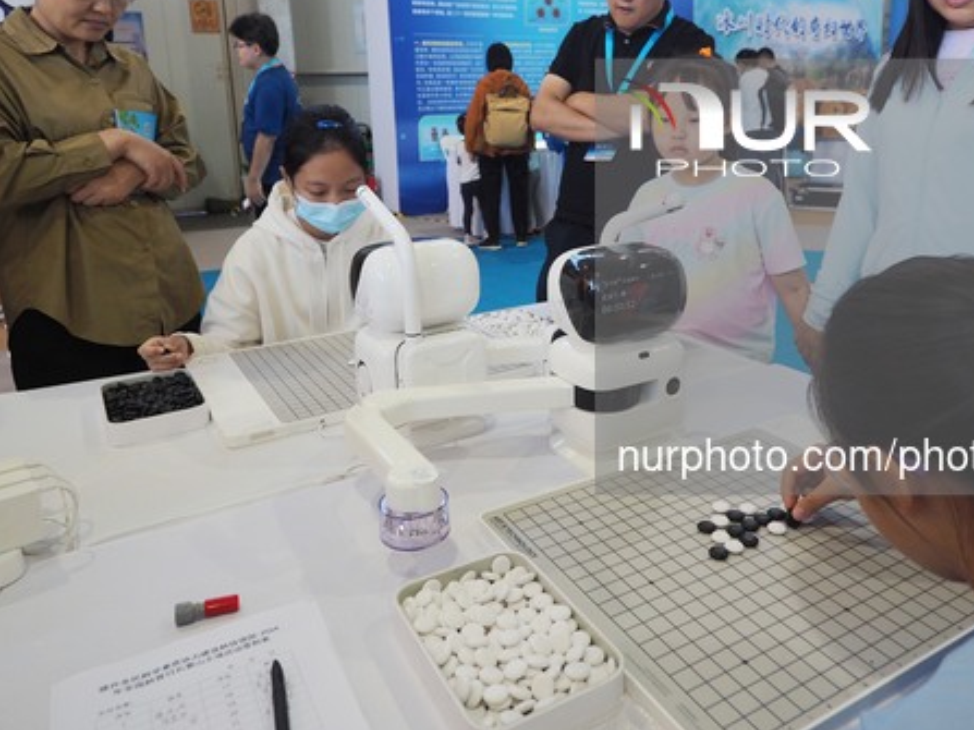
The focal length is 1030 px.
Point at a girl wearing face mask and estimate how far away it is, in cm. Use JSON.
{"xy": [288, 249], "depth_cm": 168.1}
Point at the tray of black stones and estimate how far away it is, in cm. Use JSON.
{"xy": [151, 408], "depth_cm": 128.0}
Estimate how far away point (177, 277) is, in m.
1.701
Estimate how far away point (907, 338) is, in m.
0.751
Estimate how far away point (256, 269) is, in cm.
166.2
